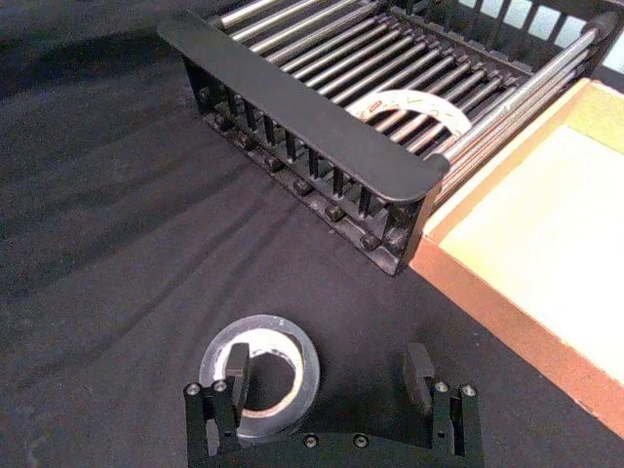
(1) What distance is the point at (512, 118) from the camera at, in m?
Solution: 0.230 meters.
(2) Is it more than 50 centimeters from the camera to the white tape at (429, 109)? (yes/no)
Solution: No.
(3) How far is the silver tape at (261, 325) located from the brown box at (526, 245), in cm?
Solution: 17.9 centimeters.
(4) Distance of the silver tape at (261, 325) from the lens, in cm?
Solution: 20.2 centimeters.
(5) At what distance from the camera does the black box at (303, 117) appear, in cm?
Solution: 19.7 centimeters.
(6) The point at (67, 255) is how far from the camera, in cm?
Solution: 25.9 centimeters.
